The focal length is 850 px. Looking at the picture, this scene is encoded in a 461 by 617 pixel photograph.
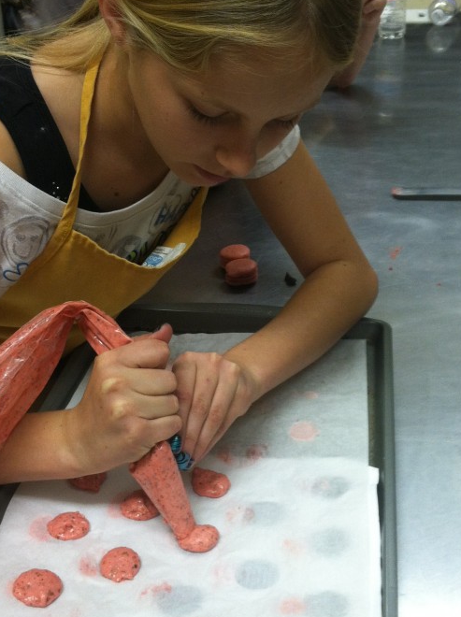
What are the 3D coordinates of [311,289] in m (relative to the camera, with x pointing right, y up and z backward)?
(0.10, 0.02, -1.05)

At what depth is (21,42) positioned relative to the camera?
1.07 meters

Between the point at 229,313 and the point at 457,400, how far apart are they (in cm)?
31

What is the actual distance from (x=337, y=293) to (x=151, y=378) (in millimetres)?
323

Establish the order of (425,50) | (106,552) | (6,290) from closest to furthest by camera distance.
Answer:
(106,552)
(6,290)
(425,50)

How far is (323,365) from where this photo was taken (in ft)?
3.33

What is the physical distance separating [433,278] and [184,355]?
0.45 m

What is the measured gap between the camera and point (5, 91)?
93 centimetres

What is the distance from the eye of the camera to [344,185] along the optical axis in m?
1.46

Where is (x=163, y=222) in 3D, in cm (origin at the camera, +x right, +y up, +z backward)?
(-9, 12, -118)

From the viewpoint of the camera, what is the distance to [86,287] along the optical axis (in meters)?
1.07

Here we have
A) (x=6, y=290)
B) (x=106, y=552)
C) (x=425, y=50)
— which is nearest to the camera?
(x=106, y=552)

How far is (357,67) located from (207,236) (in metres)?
0.76

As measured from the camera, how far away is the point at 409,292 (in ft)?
3.75

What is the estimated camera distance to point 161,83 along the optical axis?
0.84 m

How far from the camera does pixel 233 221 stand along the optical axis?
1376mm

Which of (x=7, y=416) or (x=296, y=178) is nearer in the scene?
(x=7, y=416)

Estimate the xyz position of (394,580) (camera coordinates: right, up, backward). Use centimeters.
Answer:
(13, -22, -70)

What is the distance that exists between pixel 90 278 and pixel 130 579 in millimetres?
440

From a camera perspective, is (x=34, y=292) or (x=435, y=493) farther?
(x=34, y=292)

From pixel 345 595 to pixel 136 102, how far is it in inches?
21.4

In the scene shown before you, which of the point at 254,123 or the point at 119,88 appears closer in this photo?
the point at 254,123

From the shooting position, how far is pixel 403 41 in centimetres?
228
